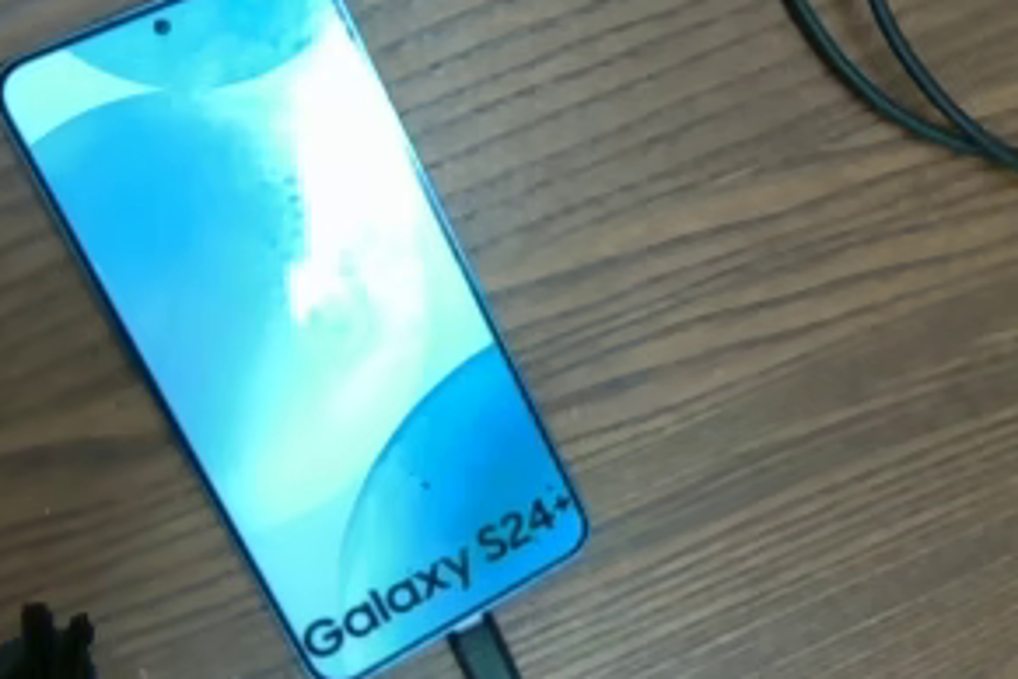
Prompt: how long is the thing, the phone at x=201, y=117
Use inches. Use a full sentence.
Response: The object referred to as the phone at x=201, y=117 is roughly 6.2 inches long.

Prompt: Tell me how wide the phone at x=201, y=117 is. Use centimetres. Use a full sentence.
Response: From the image, the width of the phone at x=201, y=117 is estimated at 7.4 centimetres.

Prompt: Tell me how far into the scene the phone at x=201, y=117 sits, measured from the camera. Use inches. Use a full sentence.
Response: The distance between the lens and the phone at x=201, y=117 is 9.8 inches.

